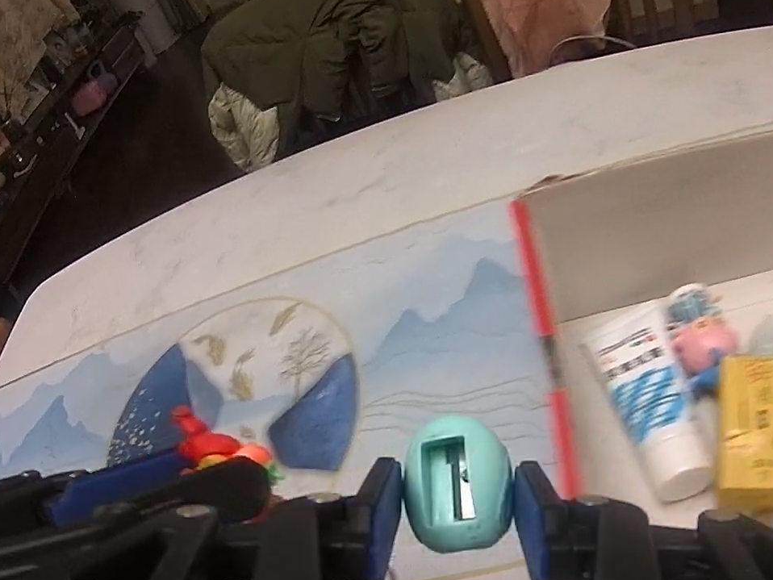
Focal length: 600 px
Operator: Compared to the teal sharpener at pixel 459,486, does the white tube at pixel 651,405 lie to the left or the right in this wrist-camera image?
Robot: right
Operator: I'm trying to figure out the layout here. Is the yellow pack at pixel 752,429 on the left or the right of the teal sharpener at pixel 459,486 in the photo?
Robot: right
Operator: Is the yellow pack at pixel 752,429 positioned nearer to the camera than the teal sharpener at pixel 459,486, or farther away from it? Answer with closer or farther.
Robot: farther
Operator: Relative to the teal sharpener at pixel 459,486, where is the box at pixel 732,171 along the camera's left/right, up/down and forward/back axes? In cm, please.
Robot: right 15.3 cm / up 12.8 cm / forward 16.5 cm
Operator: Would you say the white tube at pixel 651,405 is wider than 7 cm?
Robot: no
